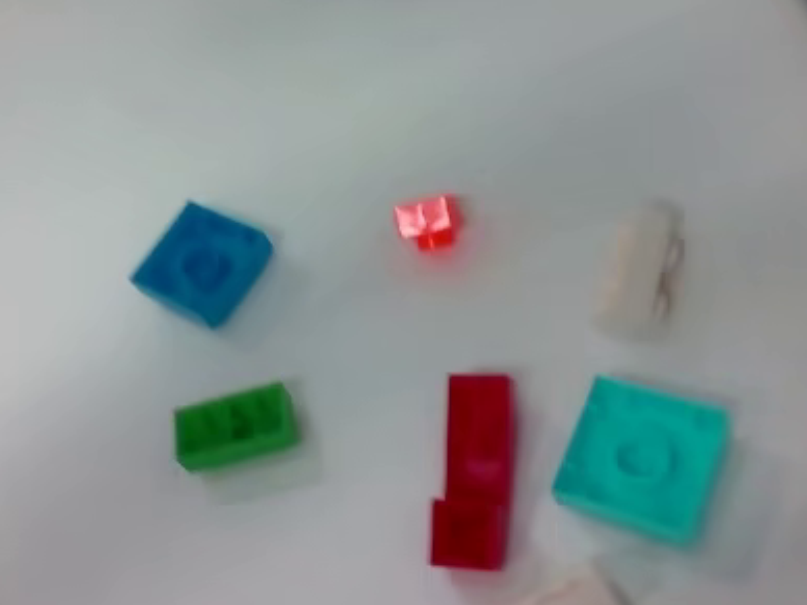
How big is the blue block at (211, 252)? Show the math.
Physical size ≈ 3.3 cm
Edges: (173, 310), (234, 218)
Size in the image = sqrt((234 - 173)^2 + (310 - 218)^2) = 110 px
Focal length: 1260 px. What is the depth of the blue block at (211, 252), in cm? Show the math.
Depth = focal length * physical size / size in the image = 1260 * 3.3 / 110 = 37.8 cm
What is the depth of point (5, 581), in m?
0.345
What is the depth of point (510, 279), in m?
0.339
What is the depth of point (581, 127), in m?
0.359
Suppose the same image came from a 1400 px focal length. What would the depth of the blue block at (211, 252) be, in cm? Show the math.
Depth = focal length * physical size / size in the image = 1400 * 3.3 / 110 = 42.0 cm
